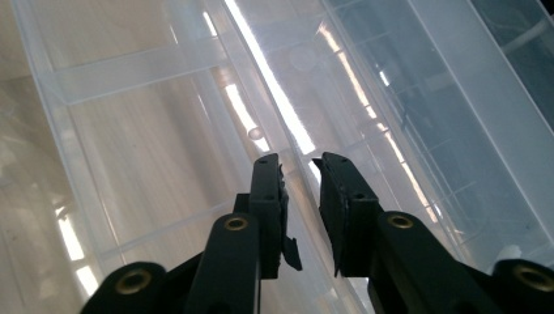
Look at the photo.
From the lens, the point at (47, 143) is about 24.9 cm away.
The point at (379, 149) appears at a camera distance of 31.1 cm.
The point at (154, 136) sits 27.3 cm from the camera.
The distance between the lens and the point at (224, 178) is 27.7 cm.
